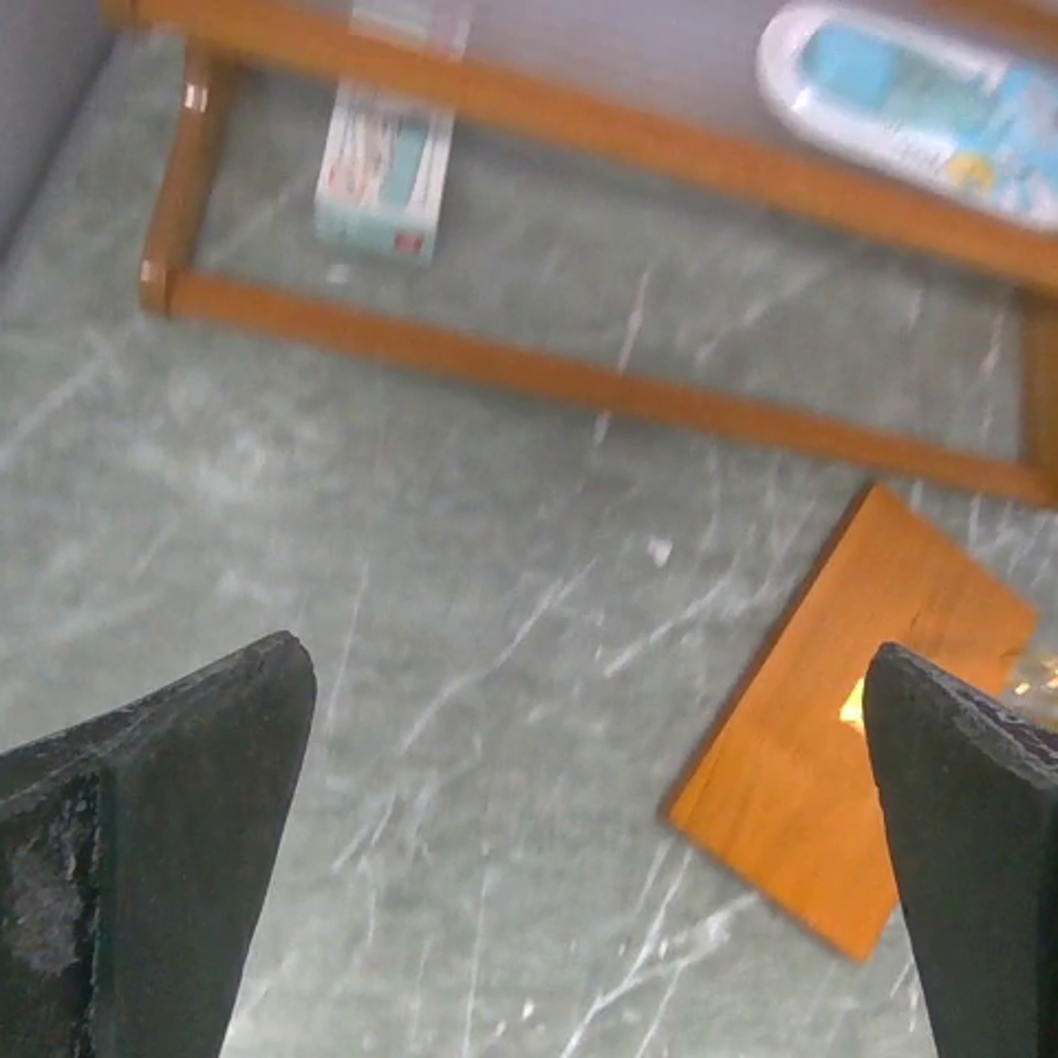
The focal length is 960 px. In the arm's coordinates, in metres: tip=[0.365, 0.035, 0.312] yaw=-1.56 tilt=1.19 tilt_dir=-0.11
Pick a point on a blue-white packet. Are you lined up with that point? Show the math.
Blue-white packet: pixel (937, 113)
Where the gripper would land, going straight down: (412, 753)
Error right in the image ≈ 0.183 m
Error up in the image ≈ 0.257 m
Image right, in the arm's axes = (cos(yaw), sin(yaw)) = (cos(-1.56), sin(-1.56)) = (0.011, -1.000)
Image up, in the arm's axes = (-sin(yaw), cos(yaw)) = (1.000, 0.011)
Move = error right × image right + error up × image up = 0.183 × (0.011, -1.000) + 0.257 × (1.000, 0.011) = (0.259, -0.180) m
Goal = tip + move = (0.365, 0.035) + (0.259, -0.180) = (0.624, -0.145) m
Distance to move = √(0.259² + (-0.180)²) = 0.315 m
Lined up (within 0.02 m)? 0.315 ≥ 0.02, so no
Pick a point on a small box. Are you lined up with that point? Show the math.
Small box: pixel (384, 155)
Where the gripper would land, going straight down: (412, 753)
Error right in the image ≈ -0.037 m
Error up in the image ≈ 0.262 m
Image right, in the arm's axes = (cos(yaw), sin(yaw)) = (cos(-1.56), sin(-1.56)) = (0.011, -1.000)
Image up, in the arm's axes = (-sin(yaw), cos(yaw)) = (1.000, 0.011)
Move = error right × image right + error up × image up = -0.037 × (0.011, -1.000) + 0.262 × (1.000, 0.011) = (0.262, 0.040) m
Goal = tip + move = (0.365, 0.035) + (0.262, 0.040) = (0.627, 0.075) m
Distance to move = √(0.262² + 0.040²) = 0.265 m
Lined up (within 0.02 m)? 0.265 ≥ 0.02, so no
